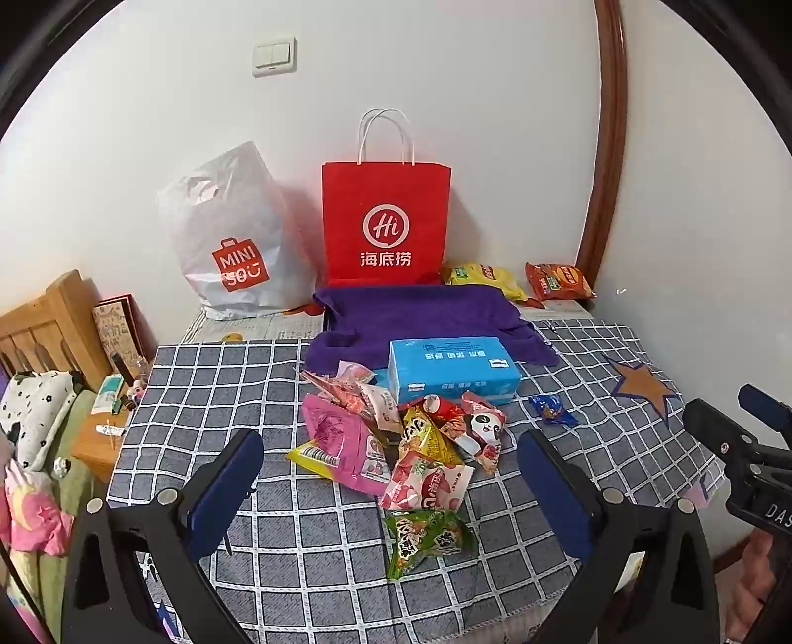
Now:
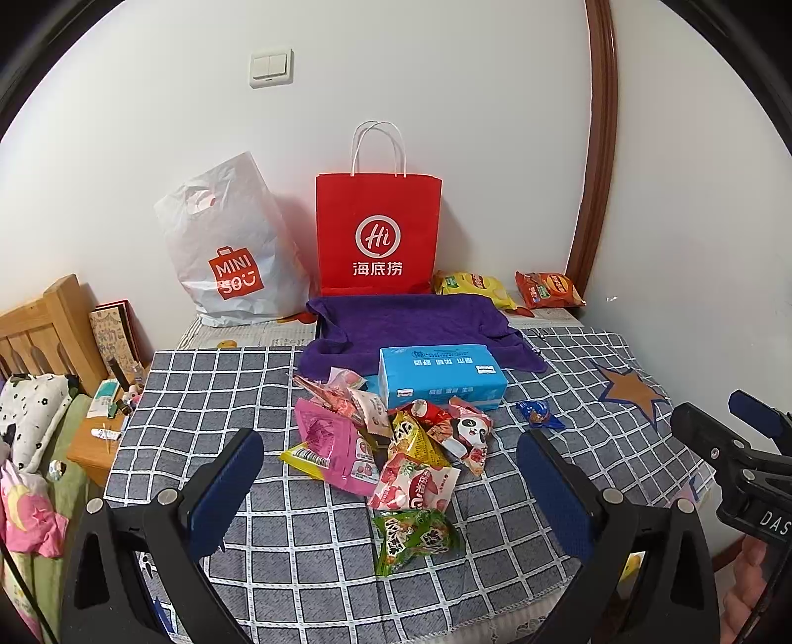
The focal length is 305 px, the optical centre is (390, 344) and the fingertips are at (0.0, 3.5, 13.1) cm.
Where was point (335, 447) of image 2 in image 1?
[345, 445]
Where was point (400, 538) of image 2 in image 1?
[413, 540]
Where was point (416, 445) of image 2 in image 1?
[428, 442]
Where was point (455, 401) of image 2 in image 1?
[468, 396]
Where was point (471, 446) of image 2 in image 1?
[485, 442]
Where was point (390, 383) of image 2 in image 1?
[401, 377]
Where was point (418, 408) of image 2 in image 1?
[430, 404]
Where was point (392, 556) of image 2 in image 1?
[404, 558]
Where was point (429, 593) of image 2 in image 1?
[441, 595]
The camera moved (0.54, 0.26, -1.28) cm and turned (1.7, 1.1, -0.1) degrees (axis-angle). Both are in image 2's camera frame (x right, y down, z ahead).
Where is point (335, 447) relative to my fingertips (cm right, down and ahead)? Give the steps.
In image 1: (345, 445)
Lens distortion: small
Corrected for the turn = (345, 445) rotated by (-1.7, -1.1, 0.1) degrees = (338, 455)
Parallax in y = 455 − 447 = 8 px, too small to triangulate
Depth by eye ≈ 27.3 cm
Right of the camera ≈ -5.2 cm
Down from the camera ≈ 9.6 cm
Offset = (right, down, depth) − fingertips = (-5.2, 9.6, 27.3) − (0.0, 3.5, 13.1) = (-5.2, 6.1, 14.2) cm
Between the fingers? no
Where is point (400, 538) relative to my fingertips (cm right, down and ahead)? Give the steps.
In image 1: (413, 540)
Lens distortion: too large to triangulate
Depth by eye ≈ 21.3 cm
Right of the camera ≈ 0.8 cm
Down from the camera ≈ 15.8 cm
Offset = (right, down, depth) − fingertips = (0.8, 15.8, 21.3) − (0.0, 3.5, 13.1) = (0.8, 12.3, 8.2) cm
Between the fingers? no
